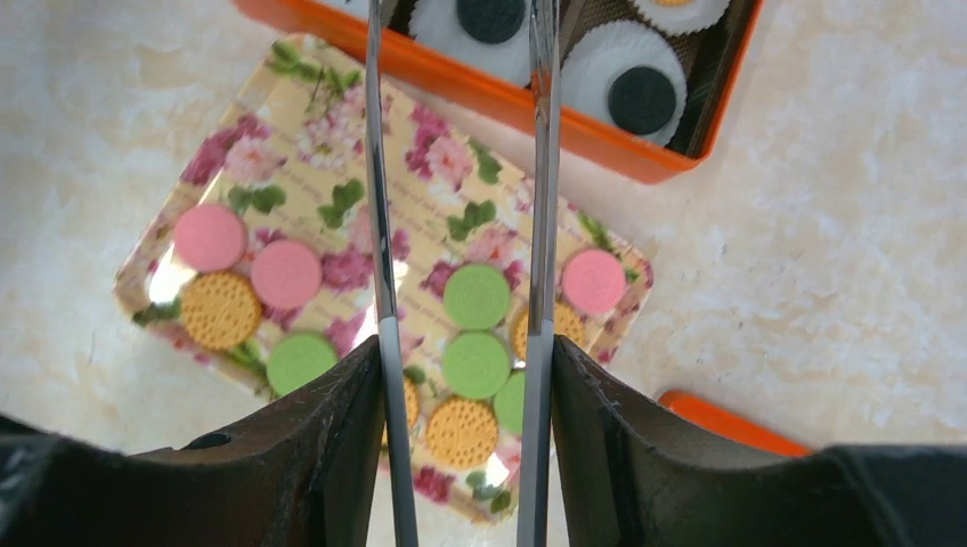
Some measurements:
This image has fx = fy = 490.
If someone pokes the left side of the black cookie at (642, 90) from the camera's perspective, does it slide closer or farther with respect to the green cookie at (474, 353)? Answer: farther
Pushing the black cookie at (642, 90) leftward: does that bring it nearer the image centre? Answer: yes
